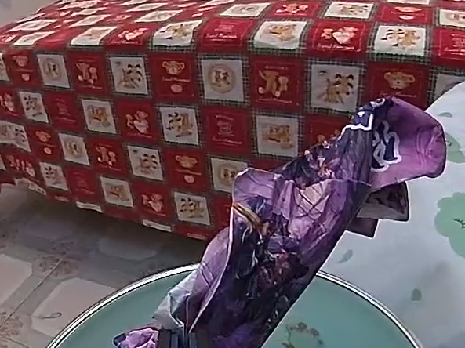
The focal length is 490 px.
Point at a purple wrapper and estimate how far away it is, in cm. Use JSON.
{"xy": [290, 214], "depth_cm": 13.6}
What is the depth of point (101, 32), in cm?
91.3
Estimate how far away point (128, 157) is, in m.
1.022
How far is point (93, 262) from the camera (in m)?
1.293
